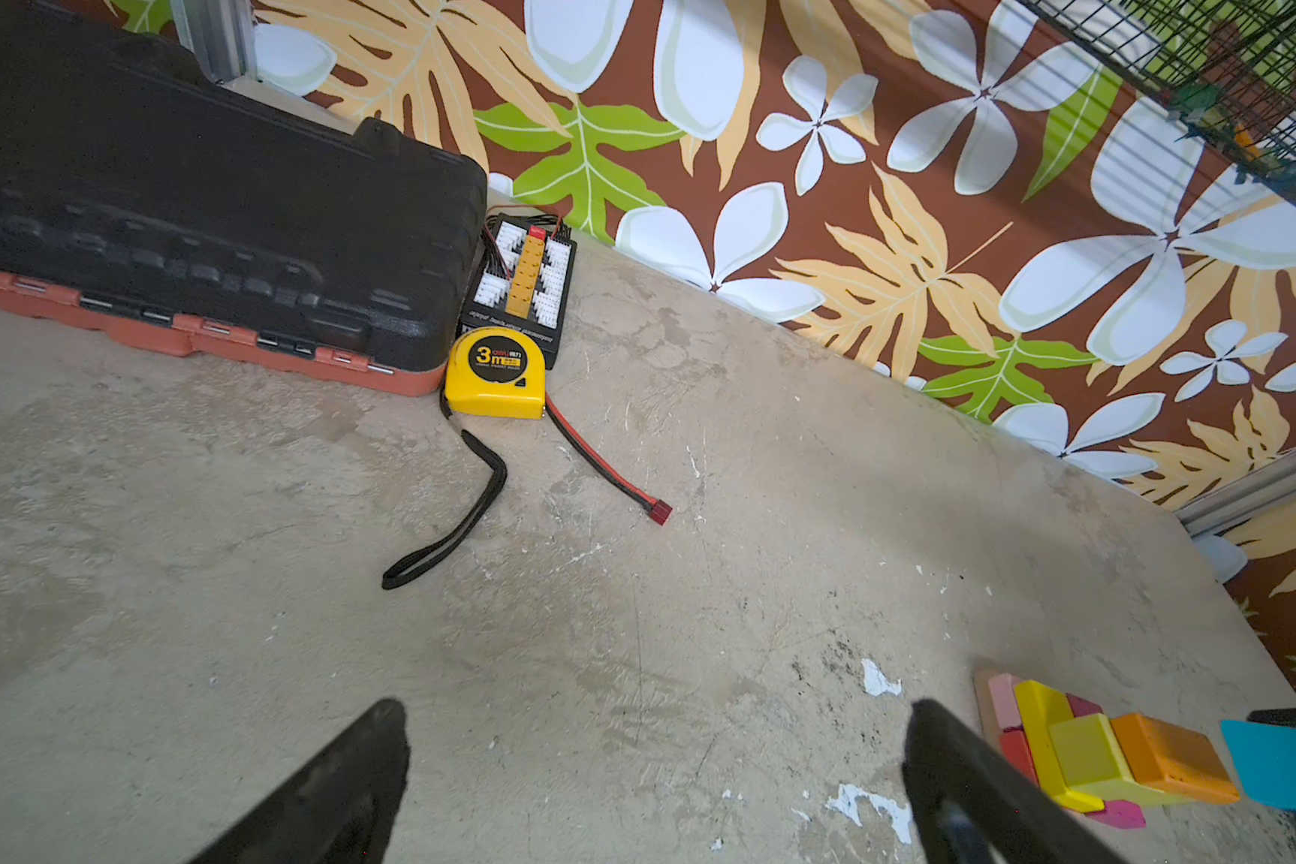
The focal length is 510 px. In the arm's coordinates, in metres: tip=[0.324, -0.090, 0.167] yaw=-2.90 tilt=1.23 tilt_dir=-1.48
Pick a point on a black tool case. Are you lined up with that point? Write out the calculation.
Black tool case: pixel (156, 211)
Going straight down, the gripper lands at: (495, 844)
Error right in the image ≈ -0.212 m
Error up in the image ≈ 0.210 m
Image right, in the arm's axes = (cos(yaw), sin(yaw)) = (cos(-2.90), sin(-2.90)) = (-0.971, -0.239)
Image up, in the arm's axes = (-sin(yaw), cos(yaw)) = (0.239, -0.971)
Move = error right × image right + error up × image up = -0.212 × (-0.971, -0.239) + 0.210 × (0.239, -0.971) = (0.256, -0.153) m
Target = tip + move = (0.324, -0.090) + (0.256, -0.153) = (0.580, -0.243) m
Length of the move = √(0.256² + (-0.153)²) = 0.298 m
Lined up (within 0.02 m)? 0.298 ≥ 0.02, so no
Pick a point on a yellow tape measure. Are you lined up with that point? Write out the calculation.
Yellow tape measure: pixel (496, 361)
Going straight down, the gripper lands at: (495, 844)
Error right in the image ≈ -0.051 m
Error up in the image ≈ 0.220 m
Image right, in the arm's axes = (cos(yaw), sin(yaw)) = (cos(-2.90), sin(-2.90)) = (-0.971, -0.239)
Image up, in the arm's axes = (-sin(yaw), cos(yaw)) = (0.239, -0.971)
Move = error right × image right + error up × image up = -0.051 × (-0.971, -0.239) + 0.220 × (0.239, -0.971) = (0.102, -0.201) m
Target = tip + move = (0.324, -0.090) + (0.102, -0.201) = (0.426, -0.291) m
Length of the move = √(0.102² + (-0.201)²) = 0.225 m
Lined up (within 0.02 m)? 0.225 ≥ 0.02, so no
